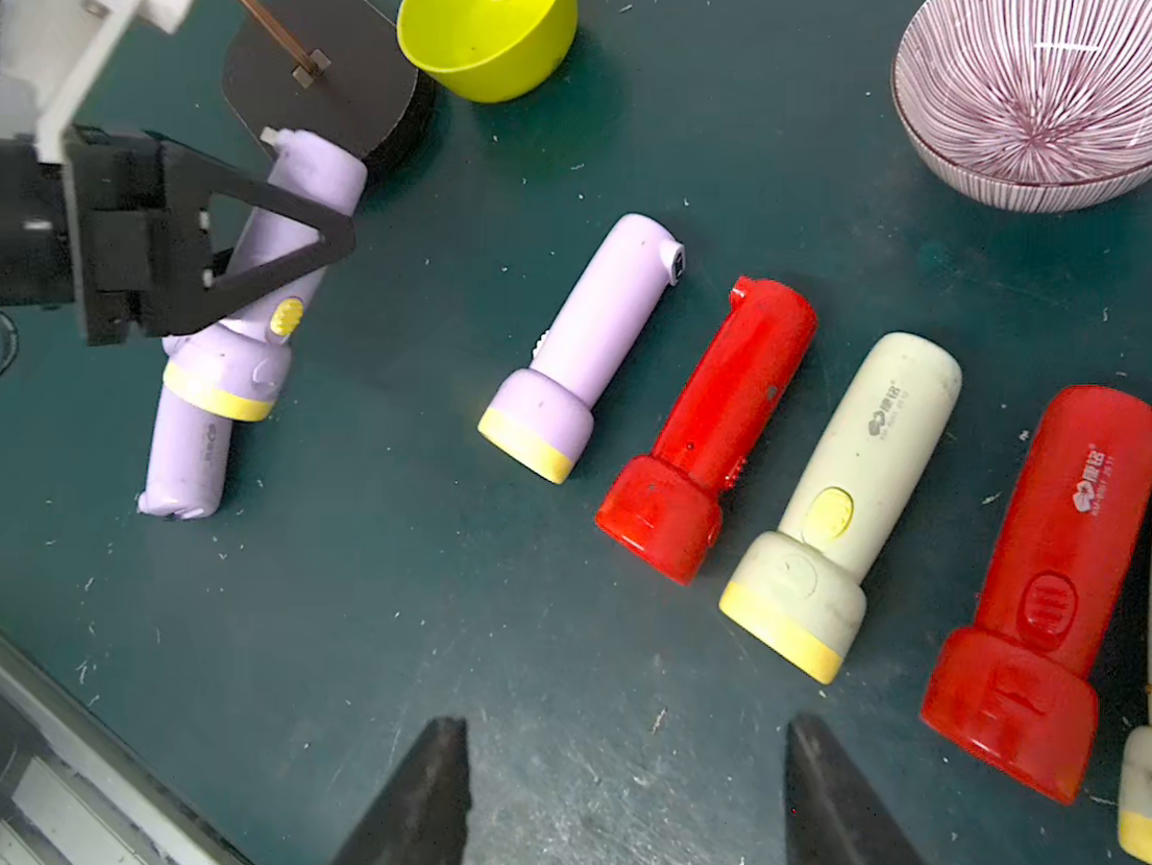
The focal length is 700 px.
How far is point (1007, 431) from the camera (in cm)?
27.3
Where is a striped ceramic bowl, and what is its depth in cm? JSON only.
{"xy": [1070, 56], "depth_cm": 30.5}
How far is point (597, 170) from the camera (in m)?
0.391
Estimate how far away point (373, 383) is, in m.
0.390
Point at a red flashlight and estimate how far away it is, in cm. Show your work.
Pixel: (660, 509)
Edges: (639, 555), (792, 290)
Size in the image = sqrt((792 - 639)^2 + (555 - 290)^2) = 306 px
Actual size ≈ 11.7 cm
Depth = focal length * actual size / size in the image = 700 * 11.7 / 306 = 26.8 cm
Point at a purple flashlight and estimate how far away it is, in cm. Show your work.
Pixel: (541, 409)
Edges: (517, 459), (657, 224)
Size in the image = sqrt((657 - 517)^2 + (459 - 224)^2) = 274 px
Actual size ≈ 11.9 cm
Depth = focal length * actual size / size in the image = 700 * 11.9 / 274 = 30.4 cm
